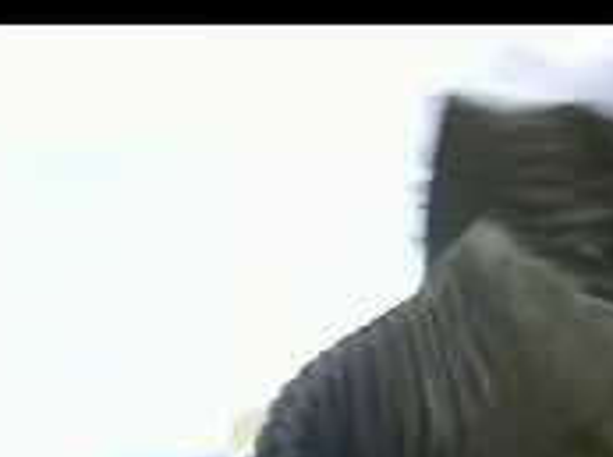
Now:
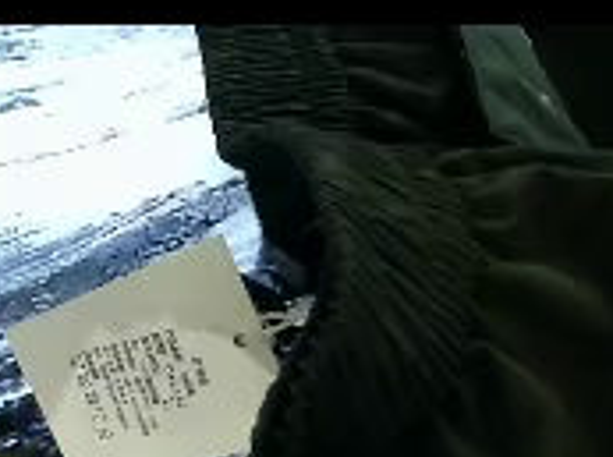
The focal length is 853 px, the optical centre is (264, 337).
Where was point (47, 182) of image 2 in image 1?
[136, 385]
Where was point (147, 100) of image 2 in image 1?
[251, 312]
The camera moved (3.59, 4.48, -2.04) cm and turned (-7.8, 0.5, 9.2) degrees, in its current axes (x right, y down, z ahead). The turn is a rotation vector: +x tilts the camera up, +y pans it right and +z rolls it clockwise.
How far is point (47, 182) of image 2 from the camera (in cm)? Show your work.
In image 1: (136, 385)
Lens distortion: small
Without the rotation = (136, 385) rotated by (7.8, -0.5, -9.2) degrees = (128, 290)
Disparity in y = 290 - 182 = 108 px
Pixels from centre = 290 - 337 = -47 px
Depth = (focal length * move down - pixels from centre * move ahead) / disparity = (853 * 4.48 - (-47) * (-2.04)) / 108 = (3821.44 - 95.88) / 108 = 3725.56 / 108 = 34.5 cm
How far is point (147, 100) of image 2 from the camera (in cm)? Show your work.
In image 1: (251, 312)
Lens distortion: small
Without the rotation = (251, 312) rotated by (7.8, -0.5, -9.2) degrees = (230, 198)
Disparity in y = 198 - 100 = 98 px
Pixels from centre = 198 - 337 = -139 px
Depth = (focal length * move down - pixels from centre * move ahead) / disparity = (853 * 4.48 - (-139) * (-2.04)) / 98 = (3821.44 - 283.56) / 98 = 3537.88 / 98 = 36.1 cm
